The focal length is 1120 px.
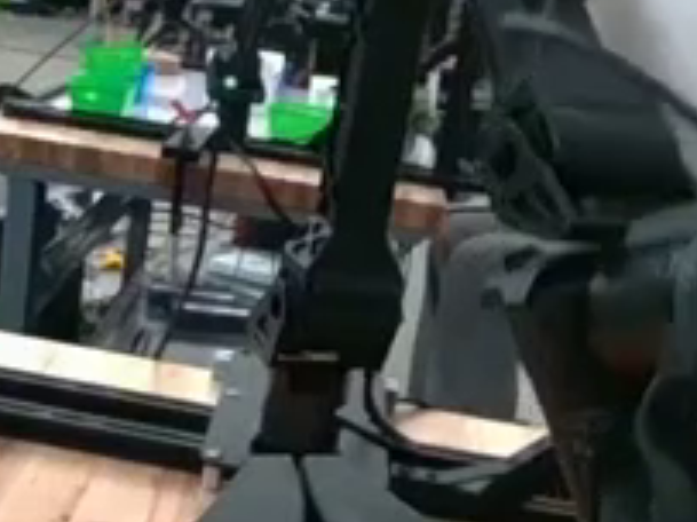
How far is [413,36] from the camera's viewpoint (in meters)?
0.67

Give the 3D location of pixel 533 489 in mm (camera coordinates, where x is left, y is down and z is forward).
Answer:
(-126, 158, 781)

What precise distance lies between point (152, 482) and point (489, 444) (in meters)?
0.26

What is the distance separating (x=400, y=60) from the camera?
0.68m

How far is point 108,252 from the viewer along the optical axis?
2985 mm

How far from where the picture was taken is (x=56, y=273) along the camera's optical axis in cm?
233.9

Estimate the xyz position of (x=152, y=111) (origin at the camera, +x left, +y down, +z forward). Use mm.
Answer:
(354, -267, 1988)

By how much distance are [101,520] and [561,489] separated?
0.32m

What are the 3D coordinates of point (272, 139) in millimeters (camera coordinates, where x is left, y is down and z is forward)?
(133, -206, 1909)

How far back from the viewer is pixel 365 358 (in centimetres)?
75.4

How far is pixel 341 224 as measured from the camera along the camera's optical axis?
2.348 feet

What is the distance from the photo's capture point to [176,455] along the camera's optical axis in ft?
2.52

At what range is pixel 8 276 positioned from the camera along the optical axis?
214.2cm

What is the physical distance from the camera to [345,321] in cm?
74.1
